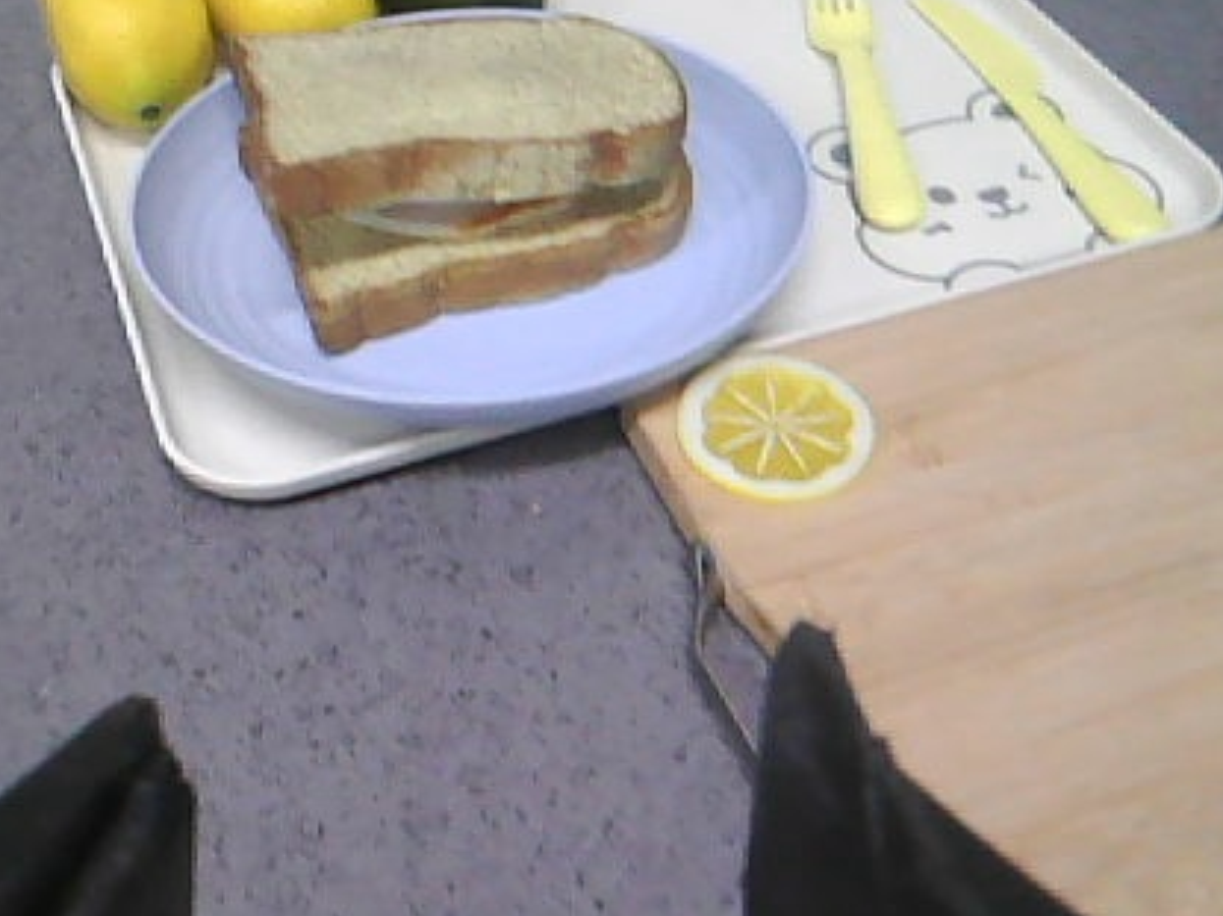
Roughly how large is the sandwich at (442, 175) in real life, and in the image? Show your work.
Actual size ≈ 13.4 cm
Edges: (259, 198), (681, 147)
Size in pixels = √((681 - 259)² + (198 - 147)²) = 425 px
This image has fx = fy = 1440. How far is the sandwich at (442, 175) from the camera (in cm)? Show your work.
Depth = focal length × actual size / size in pixels = 1440 × 13.4 / 425 = 45.4 cm
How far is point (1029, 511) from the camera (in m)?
0.409
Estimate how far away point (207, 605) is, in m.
0.414
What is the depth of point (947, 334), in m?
0.457
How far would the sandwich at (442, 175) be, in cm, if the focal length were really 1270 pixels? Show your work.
Depth = focal length × actual size / size in pixels = 1270 × 13.4 / 425 = 40.0 cm
